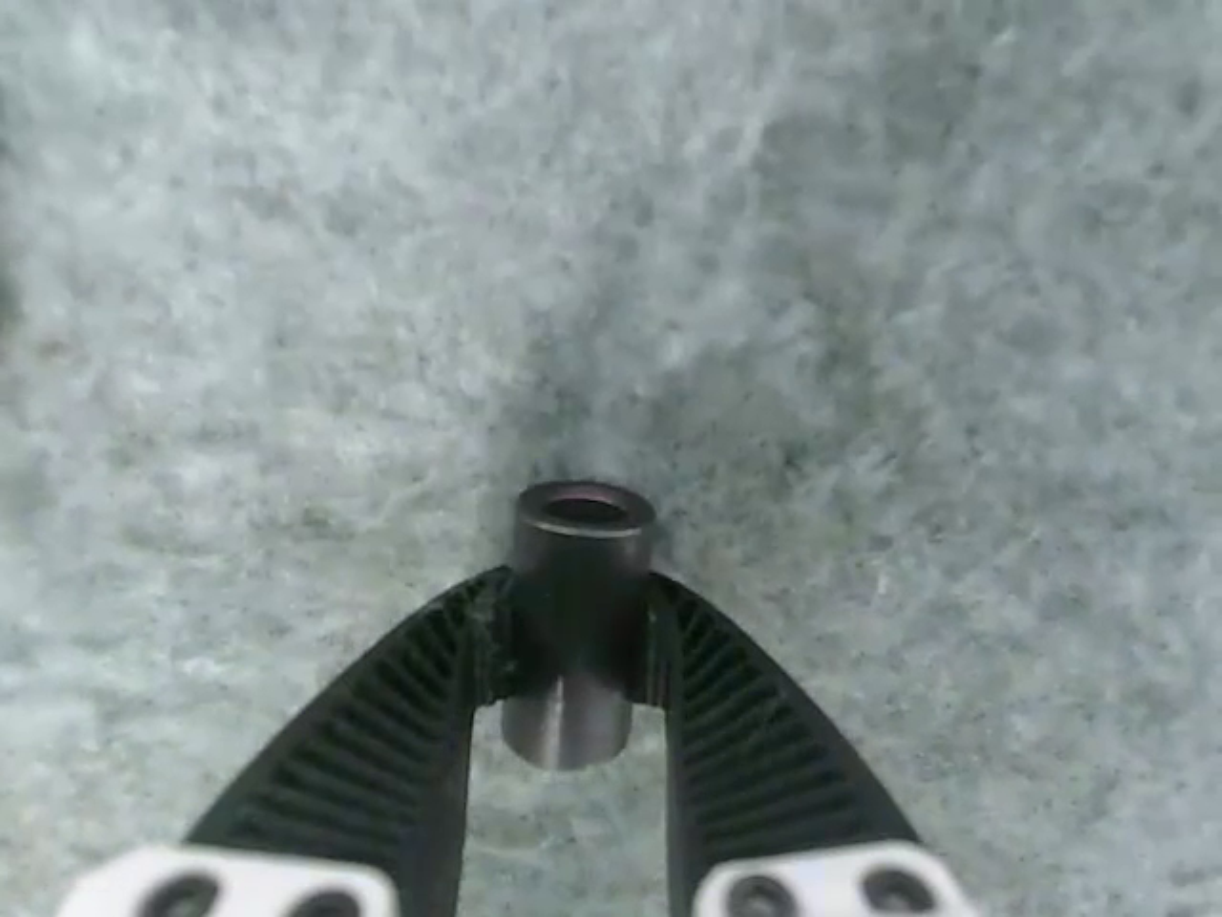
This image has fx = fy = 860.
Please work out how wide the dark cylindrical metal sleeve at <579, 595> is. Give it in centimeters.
Close to 1.8 cm.
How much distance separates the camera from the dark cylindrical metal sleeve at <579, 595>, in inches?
It's 4.2 in away.
